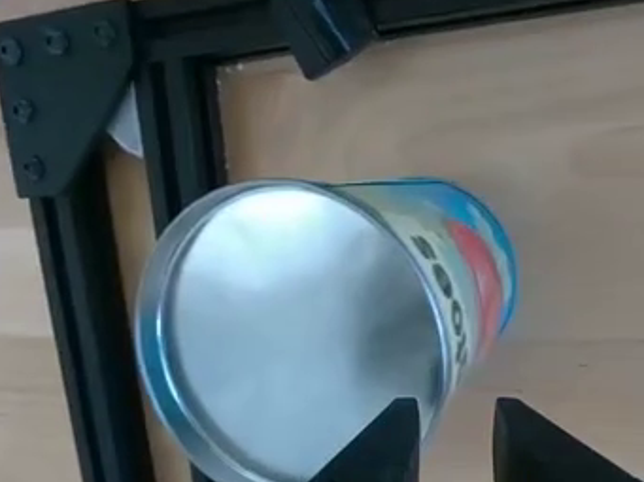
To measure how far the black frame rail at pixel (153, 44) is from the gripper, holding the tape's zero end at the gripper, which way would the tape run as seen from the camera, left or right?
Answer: left
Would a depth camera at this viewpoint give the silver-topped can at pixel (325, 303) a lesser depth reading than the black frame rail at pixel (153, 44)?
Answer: yes
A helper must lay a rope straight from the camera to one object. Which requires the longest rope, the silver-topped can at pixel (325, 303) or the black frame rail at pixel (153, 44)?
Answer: the black frame rail
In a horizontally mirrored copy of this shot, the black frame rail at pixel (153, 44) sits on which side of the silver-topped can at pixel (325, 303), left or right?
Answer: right
